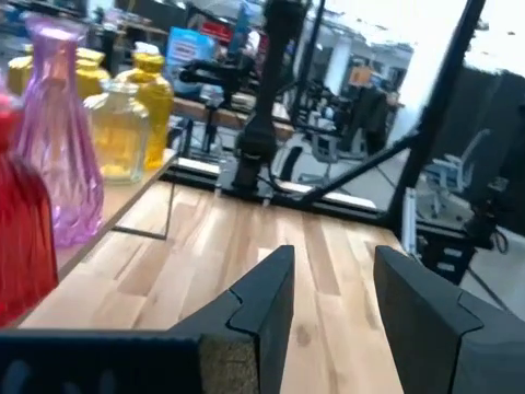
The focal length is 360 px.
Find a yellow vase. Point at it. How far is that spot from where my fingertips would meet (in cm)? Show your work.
Where the fingertips would meet: at (340, 262), depth ~ 11.0 cm
Yellow vase: at (155, 94), depth ~ 39.2 cm
Ahead = object depth - fingertip depth = 39.2 - 11.0 = 28.2 cm
Right of the fingertips ~ -17.8 cm
Down from the fingertips ~ -13.6 cm
Total distance = sqrt(ahead**2 + right**2 + down**2) = sqrt(28.2**2 + (-17.8)**2 + (-13.6)**2) = 36.0 cm
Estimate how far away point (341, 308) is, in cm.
51.6
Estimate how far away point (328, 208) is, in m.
0.832
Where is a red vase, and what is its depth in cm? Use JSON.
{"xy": [4, 251], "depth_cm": 17.2}
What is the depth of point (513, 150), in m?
0.819
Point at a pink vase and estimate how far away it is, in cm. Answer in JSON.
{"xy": [54, 136], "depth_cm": 22.7}
